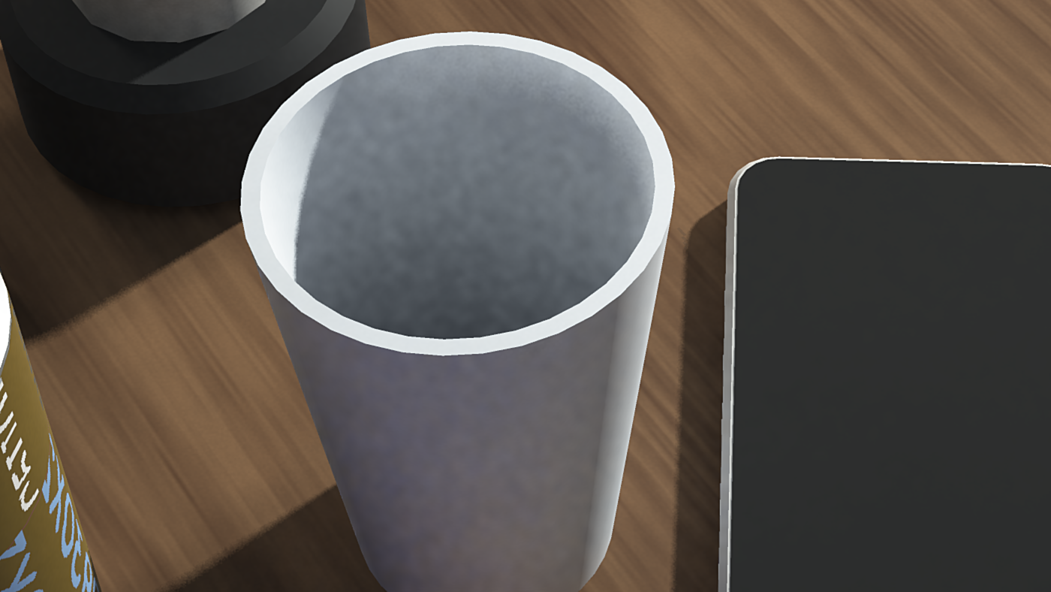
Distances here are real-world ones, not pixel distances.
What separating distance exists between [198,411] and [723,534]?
104mm

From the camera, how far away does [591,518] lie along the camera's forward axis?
1.362ft

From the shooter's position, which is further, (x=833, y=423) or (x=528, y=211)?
(x=833, y=423)

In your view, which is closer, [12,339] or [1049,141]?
[12,339]

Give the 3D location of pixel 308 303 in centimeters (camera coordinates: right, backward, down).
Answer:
(-3.2, -36.2, 0.1)

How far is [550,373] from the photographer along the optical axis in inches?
14.37

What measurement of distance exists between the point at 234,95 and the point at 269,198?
95 millimetres

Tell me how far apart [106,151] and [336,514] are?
3.60 inches

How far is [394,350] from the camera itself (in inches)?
14.00

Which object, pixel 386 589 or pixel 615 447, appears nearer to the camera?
pixel 615 447

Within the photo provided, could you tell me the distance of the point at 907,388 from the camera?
451 mm

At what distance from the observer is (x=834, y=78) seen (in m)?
0.514

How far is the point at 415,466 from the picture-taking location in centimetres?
38.5

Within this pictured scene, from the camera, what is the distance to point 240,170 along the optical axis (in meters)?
0.487

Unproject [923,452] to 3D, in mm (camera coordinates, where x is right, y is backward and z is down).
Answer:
(72, -442, 28)

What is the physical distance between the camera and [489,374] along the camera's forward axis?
360 millimetres

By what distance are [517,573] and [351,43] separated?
129mm
